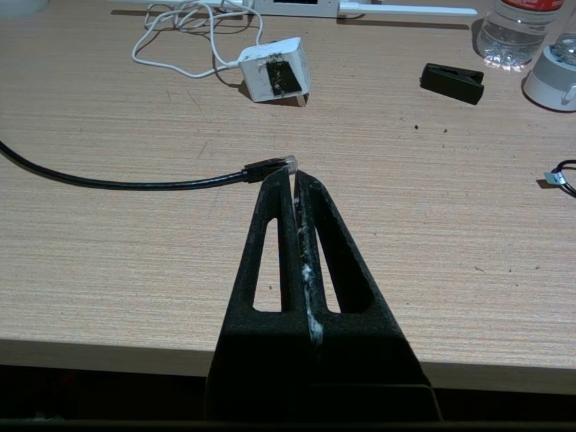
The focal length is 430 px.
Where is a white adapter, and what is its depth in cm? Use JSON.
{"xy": [273, 61], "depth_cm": 38.7}
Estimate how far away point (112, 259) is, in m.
0.288
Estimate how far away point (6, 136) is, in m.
0.377
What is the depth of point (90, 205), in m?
0.321
